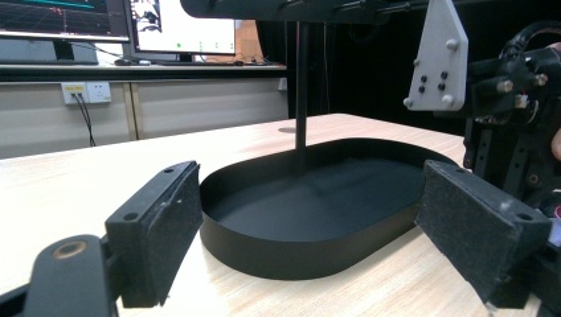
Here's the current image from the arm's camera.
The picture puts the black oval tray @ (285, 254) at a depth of 17.8 cm.
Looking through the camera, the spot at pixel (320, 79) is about 144.6 cm away.
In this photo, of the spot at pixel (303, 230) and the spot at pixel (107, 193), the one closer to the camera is the spot at pixel (303, 230).
